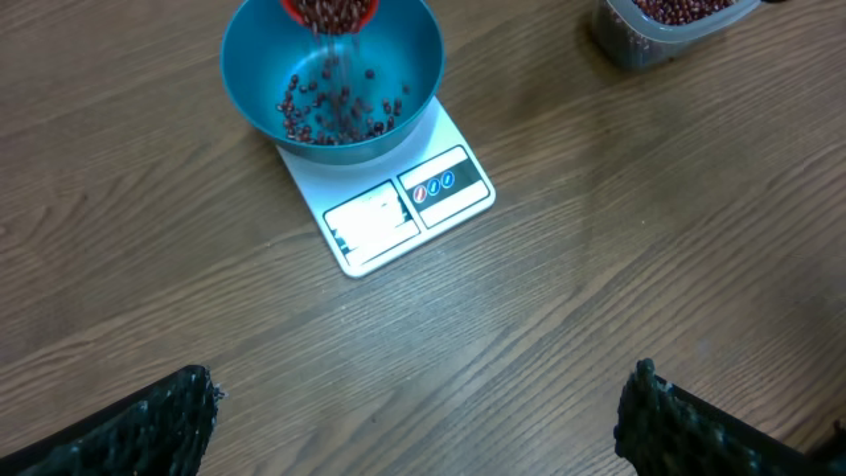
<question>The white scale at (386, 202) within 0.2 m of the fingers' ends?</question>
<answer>No.</answer>
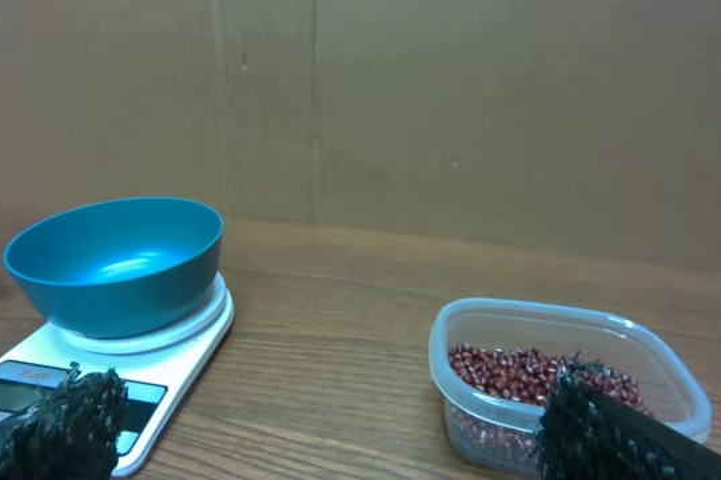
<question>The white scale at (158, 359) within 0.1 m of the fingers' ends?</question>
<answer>No.</answer>
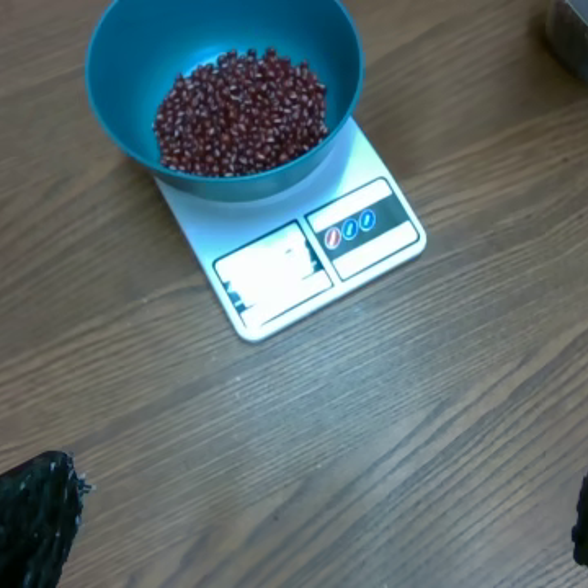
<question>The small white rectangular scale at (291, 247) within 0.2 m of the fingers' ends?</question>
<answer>No.</answer>
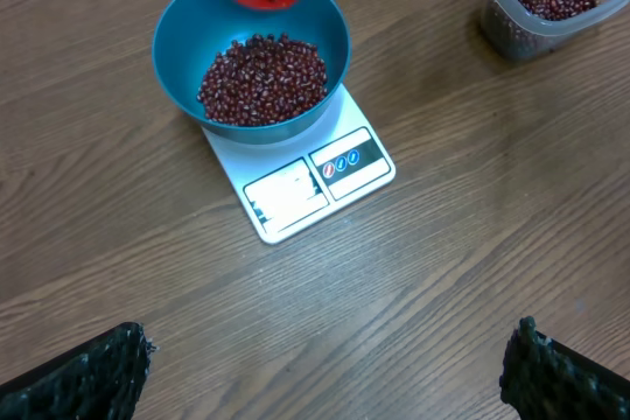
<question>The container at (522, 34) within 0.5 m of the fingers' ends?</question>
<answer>Yes.</answer>
